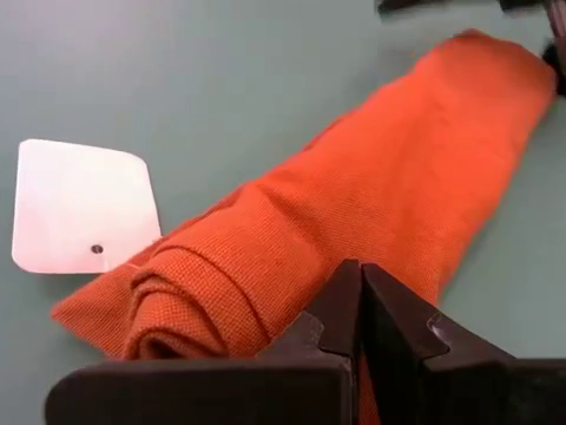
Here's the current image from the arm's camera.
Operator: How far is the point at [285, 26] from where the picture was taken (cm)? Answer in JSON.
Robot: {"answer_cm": 22.9}
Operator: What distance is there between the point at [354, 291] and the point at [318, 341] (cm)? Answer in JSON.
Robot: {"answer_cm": 2.4}
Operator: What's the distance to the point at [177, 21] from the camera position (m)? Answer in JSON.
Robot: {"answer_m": 0.214}
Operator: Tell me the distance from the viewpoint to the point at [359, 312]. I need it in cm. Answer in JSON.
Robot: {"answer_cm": 7.8}
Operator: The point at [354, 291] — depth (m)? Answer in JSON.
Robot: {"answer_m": 0.085}
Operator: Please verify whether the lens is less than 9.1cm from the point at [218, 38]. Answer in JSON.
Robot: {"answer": false}
